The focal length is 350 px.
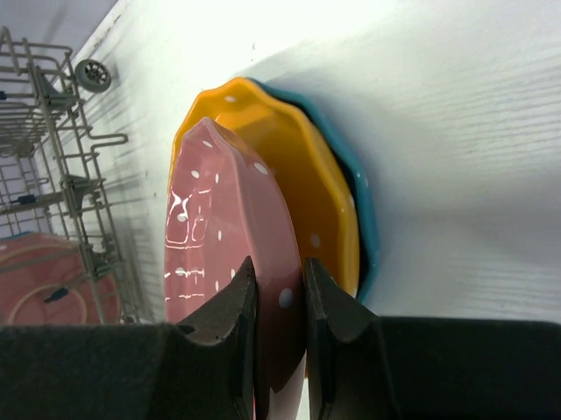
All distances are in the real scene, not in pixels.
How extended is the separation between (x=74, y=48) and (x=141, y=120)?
148mm

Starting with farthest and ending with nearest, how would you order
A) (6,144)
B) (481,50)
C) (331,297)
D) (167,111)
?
(6,144), (167,111), (481,50), (331,297)

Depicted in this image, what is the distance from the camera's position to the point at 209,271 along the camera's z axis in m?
0.241

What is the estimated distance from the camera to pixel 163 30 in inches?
12.07

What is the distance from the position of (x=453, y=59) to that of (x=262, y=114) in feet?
0.328

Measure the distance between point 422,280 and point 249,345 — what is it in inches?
5.39

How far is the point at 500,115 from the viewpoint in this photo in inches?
5.69

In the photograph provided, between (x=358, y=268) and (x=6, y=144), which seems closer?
(x=358, y=268)

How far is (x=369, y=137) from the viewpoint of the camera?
0.189 metres

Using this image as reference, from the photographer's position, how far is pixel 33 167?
0.652m

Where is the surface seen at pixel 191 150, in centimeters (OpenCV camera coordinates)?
(-5.8, -3.9, 21.5)

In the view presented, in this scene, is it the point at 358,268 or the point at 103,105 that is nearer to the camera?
the point at 358,268

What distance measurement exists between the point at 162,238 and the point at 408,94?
0.316 metres

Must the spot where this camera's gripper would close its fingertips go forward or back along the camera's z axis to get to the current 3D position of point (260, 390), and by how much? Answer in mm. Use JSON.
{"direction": "back", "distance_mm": 51}

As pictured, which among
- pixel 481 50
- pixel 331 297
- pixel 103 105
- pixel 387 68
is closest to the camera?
pixel 331 297

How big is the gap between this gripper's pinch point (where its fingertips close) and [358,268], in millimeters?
64

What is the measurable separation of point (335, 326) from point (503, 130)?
12.3 cm

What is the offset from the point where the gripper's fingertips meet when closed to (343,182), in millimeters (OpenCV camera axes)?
(32, -39, 27)

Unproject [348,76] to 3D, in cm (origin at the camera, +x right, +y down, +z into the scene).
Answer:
(3.5, -7.5, 19.0)

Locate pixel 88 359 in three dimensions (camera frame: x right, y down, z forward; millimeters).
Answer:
(-18, 14, 32)

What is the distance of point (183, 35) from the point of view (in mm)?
287

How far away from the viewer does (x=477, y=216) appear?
0.160 metres

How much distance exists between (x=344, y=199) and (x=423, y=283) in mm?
66

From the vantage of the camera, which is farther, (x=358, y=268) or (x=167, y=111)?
(x=167, y=111)

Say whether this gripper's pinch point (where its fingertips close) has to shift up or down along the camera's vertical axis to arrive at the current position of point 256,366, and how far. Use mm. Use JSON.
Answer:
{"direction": "down", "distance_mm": 18}

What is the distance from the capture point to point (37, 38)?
38.1cm

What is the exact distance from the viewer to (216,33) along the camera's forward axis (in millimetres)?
259
